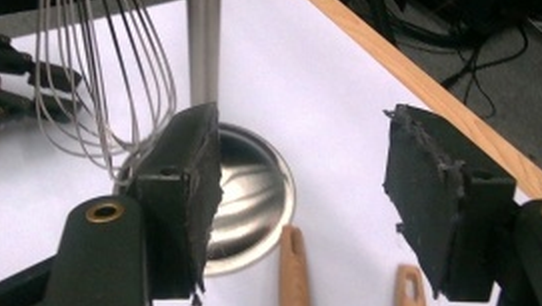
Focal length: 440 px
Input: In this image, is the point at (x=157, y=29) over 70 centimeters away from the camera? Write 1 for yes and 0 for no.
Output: 0
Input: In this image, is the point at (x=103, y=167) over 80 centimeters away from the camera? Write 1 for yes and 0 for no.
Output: 0
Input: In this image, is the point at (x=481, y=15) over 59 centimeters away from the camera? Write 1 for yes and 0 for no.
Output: 1
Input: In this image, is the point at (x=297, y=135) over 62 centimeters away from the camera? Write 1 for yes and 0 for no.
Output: 0
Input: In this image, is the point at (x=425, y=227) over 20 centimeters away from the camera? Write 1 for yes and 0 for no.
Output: 0
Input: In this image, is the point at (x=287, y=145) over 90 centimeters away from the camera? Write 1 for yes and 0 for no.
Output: 0
